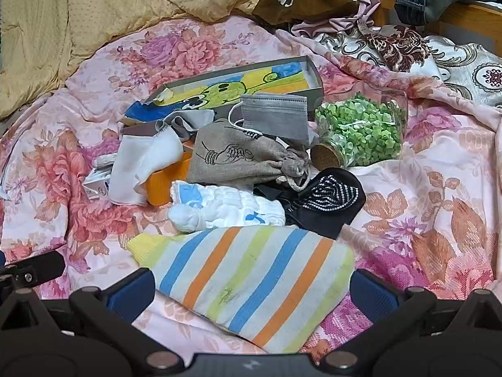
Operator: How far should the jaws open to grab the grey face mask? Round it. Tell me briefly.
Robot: 5 centimeters or so.
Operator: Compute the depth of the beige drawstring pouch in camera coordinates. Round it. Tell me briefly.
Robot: I'd estimate 35 centimeters.
